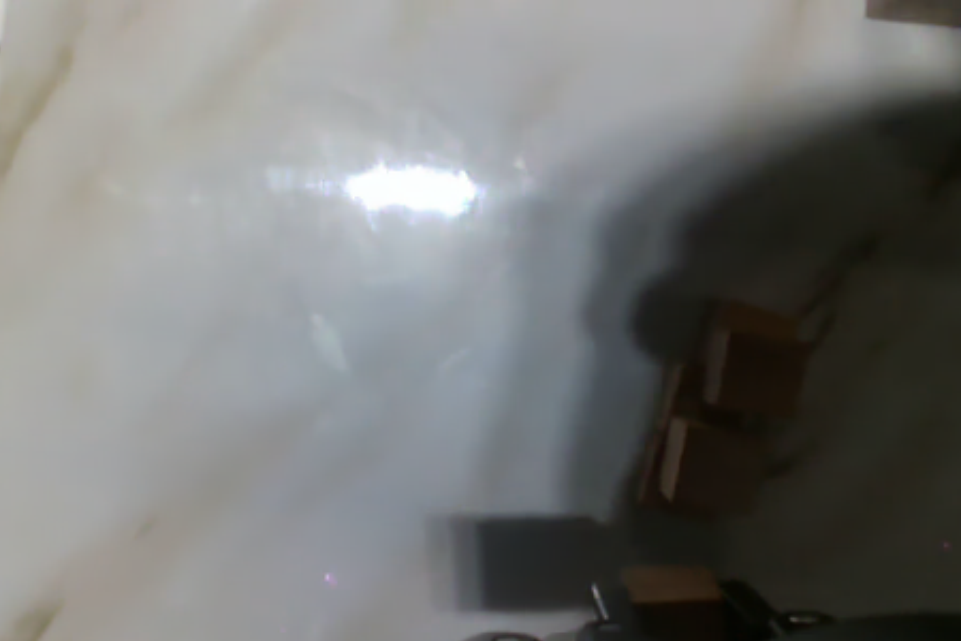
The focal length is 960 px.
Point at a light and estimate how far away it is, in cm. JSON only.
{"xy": [417, 189], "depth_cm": 26.7}
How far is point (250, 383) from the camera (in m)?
0.274
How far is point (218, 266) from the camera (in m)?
0.270
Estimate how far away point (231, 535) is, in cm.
27.9
